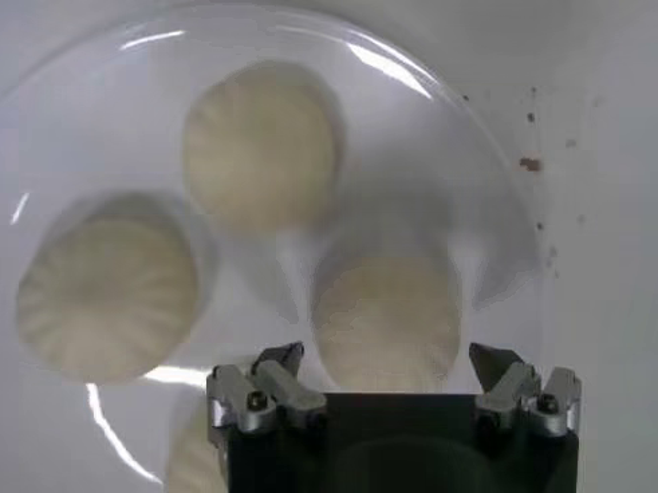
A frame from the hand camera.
Operator: What's the distance from my viewpoint to the plate at (448, 174)? A rough figure will do.
Robot: ~25 cm
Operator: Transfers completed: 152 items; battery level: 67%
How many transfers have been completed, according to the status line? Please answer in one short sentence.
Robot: According to the status line, 152 items have been transferred.
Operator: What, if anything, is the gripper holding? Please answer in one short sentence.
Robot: The gripper does not appear to be holding anything.
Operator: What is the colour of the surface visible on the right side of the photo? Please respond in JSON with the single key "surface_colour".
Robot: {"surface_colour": "white"}
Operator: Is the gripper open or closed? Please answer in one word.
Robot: Open
Operator: What distance is there between the plate at (448, 174) and the point at (452, 22)? A rough figure will do.
Robot: ~9 cm
Operator: Which is nearer to us in this shot, the point at (310, 468) or the point at (144, 245)?
Robot: The point at (310, 468)
Operator: How far does the point at (2, 405) sit from the point at (144, 245)? A rough figure will do.
Robot: ~11 cm
